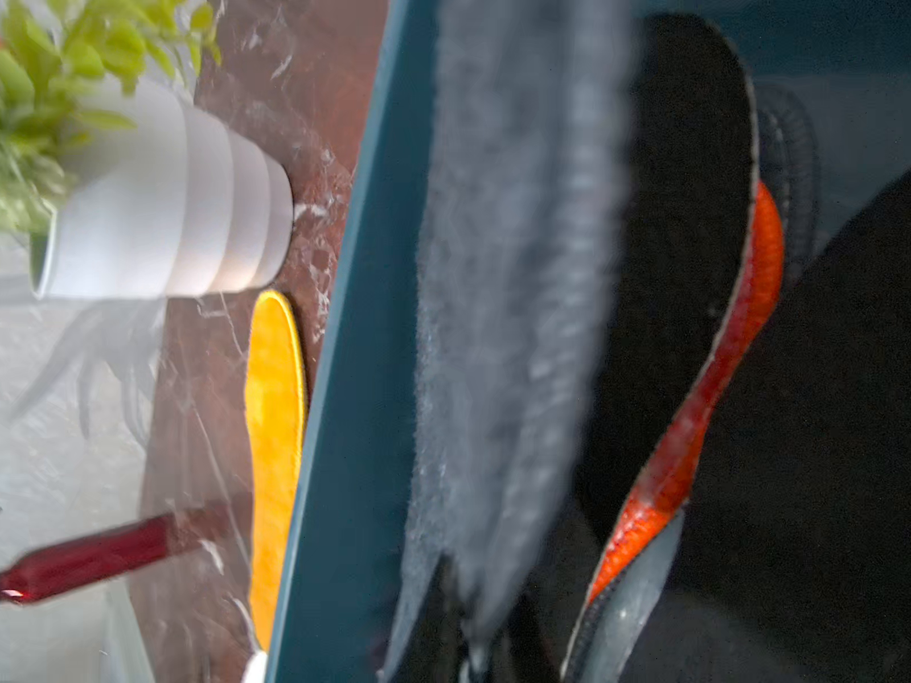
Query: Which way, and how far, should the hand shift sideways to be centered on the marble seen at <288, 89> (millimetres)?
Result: left by 133 mm
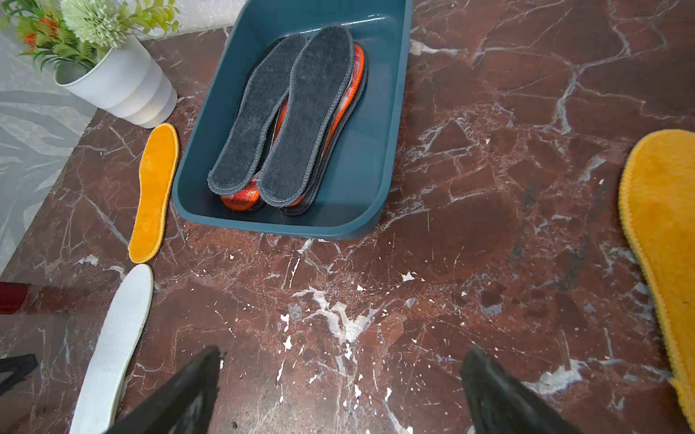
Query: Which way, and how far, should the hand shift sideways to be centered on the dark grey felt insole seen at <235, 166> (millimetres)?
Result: left by 131 mm
